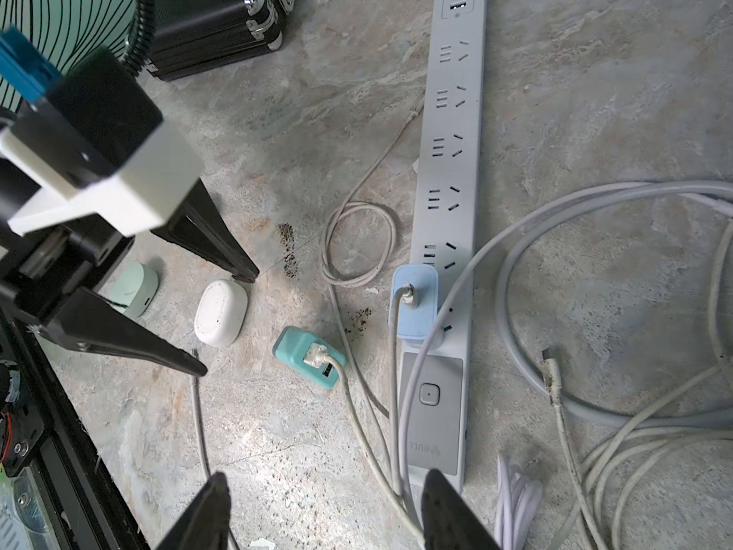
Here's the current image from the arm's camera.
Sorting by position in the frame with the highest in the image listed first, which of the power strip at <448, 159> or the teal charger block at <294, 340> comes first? The power strip
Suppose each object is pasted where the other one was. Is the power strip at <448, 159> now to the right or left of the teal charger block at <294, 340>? Left
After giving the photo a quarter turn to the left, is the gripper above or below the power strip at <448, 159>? Below
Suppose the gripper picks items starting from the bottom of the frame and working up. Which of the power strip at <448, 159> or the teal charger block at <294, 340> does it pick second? The power strip
